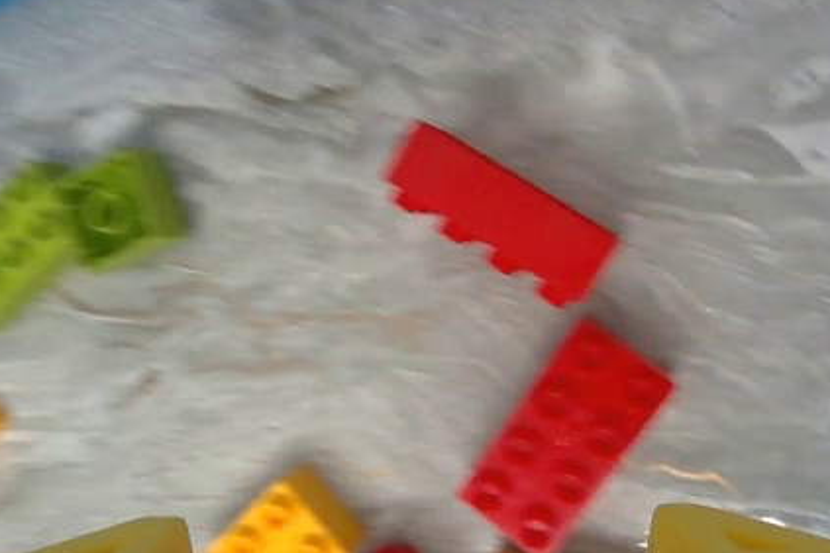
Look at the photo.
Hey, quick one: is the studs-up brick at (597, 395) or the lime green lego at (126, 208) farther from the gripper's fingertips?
The lime green lego.
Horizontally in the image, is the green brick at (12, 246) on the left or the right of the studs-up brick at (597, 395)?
Left.
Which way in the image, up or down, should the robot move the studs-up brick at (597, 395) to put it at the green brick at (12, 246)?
Up.
